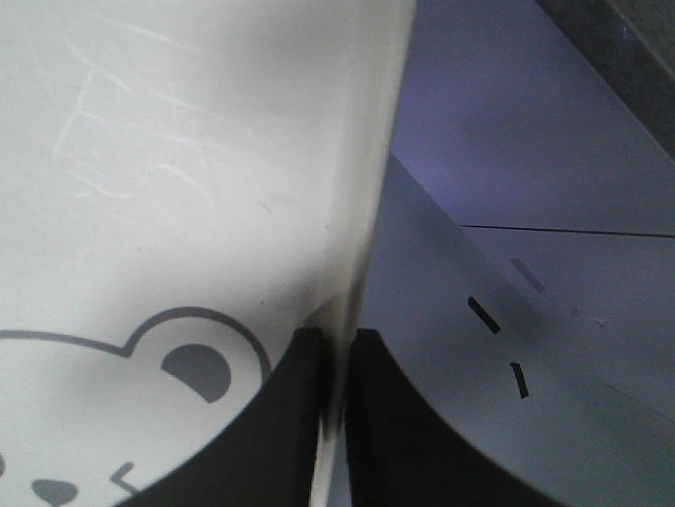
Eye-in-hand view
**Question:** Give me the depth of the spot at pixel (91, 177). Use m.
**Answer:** 0.11 meters.

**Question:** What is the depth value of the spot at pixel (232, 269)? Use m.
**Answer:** 0.12 meters.

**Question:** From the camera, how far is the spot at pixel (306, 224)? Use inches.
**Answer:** 5 inches.

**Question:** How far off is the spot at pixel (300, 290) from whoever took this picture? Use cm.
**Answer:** 12 centimeters.

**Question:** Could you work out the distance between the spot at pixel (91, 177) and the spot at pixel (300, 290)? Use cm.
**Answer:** 5 centimeters.

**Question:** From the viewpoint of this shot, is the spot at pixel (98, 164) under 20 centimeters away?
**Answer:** Yes.

